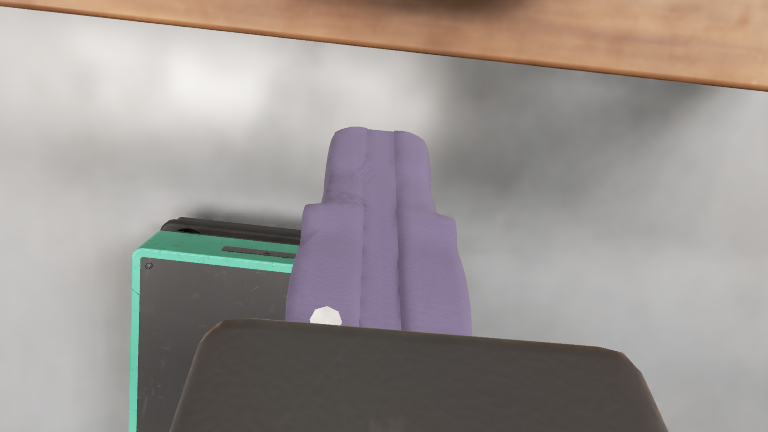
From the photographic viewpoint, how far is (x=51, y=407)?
1.435 metres

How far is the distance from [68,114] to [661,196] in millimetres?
1063

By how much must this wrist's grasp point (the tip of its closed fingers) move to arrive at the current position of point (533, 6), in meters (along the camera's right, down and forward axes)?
(0.083, -0.102, 0.228)

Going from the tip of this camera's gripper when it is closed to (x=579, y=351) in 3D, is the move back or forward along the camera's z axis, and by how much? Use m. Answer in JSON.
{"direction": "back", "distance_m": 0.117}

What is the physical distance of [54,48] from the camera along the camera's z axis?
4.119 ft

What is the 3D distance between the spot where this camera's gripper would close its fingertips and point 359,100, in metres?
1.115

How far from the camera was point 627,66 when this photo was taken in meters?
0.403

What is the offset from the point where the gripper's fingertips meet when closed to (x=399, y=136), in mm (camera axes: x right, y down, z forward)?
(5, -5, -9)

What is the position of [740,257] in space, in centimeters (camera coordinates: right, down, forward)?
(64.9, 7.6, 132.4)

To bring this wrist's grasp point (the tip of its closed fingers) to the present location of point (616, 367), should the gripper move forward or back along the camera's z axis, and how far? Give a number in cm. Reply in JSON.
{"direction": "back", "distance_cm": 11.8}

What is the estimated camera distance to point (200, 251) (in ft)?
3.622

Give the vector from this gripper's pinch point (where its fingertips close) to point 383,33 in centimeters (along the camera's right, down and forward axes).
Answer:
(0.1, -8.8, 23.4)

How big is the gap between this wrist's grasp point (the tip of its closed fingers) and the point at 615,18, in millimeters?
279

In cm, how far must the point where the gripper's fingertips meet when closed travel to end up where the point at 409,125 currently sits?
111.8

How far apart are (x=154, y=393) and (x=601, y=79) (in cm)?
90.4

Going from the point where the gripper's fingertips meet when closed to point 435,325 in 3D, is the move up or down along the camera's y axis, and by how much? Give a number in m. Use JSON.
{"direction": "down", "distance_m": 0.028}

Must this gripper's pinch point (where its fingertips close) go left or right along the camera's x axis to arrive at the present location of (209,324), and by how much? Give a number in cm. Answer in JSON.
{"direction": "left", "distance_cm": 26.7}

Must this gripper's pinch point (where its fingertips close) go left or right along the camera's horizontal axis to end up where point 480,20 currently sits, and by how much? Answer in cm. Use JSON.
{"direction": "right", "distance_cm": 5.5}

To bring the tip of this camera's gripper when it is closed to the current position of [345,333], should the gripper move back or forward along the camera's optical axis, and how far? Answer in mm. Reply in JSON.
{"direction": "back", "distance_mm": 118}

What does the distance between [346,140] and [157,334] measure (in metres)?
1.048
